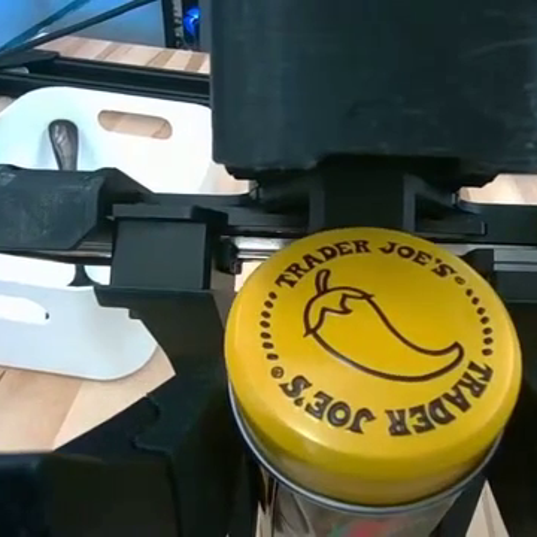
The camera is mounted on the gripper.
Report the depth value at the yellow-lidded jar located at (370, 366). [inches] I'd say 2.8 in.
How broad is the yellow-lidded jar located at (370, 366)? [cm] About 4.5 cm.
